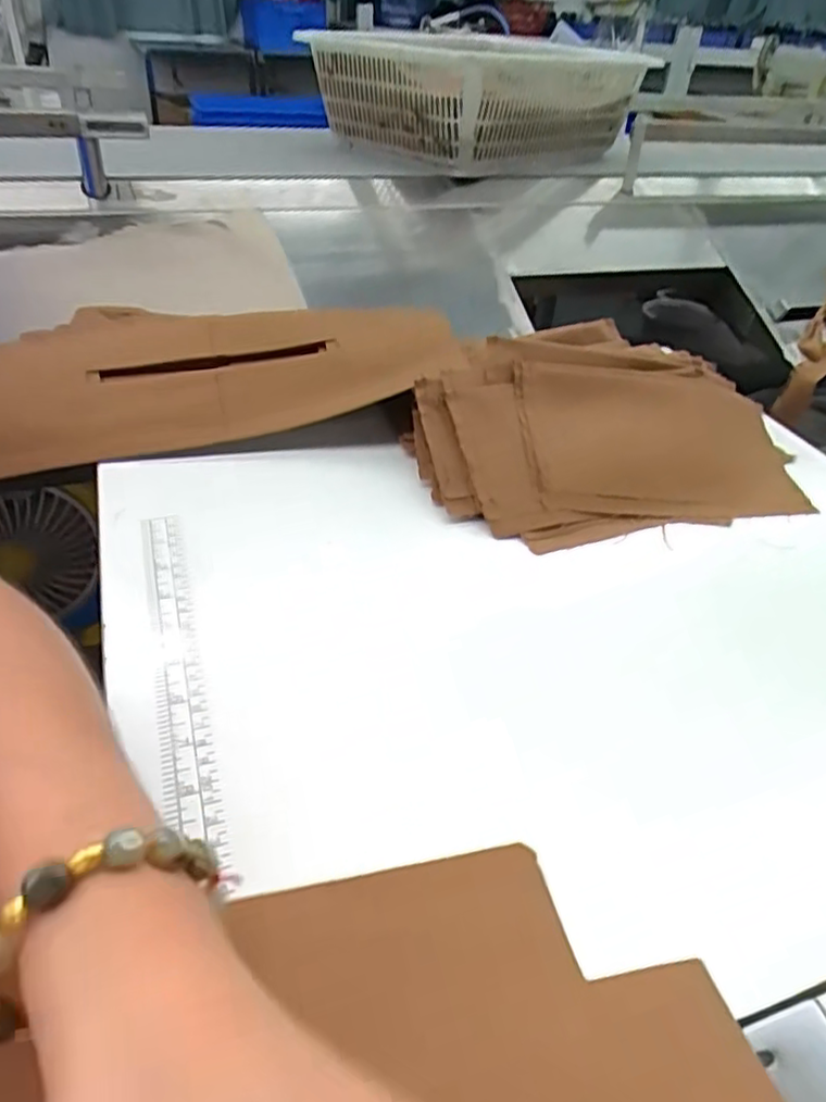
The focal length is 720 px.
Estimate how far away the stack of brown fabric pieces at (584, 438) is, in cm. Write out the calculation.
Edge pixels: (416, 464), (763, 415)
Real size: about 25.0 cm
Apparent size = sqrt((763 - 416)^2 + (464 - 415)^2) = 350 px
Distance from the camera = focal length * real size / apparent size = 720 * 25.0 / 350 = 51.4 cm
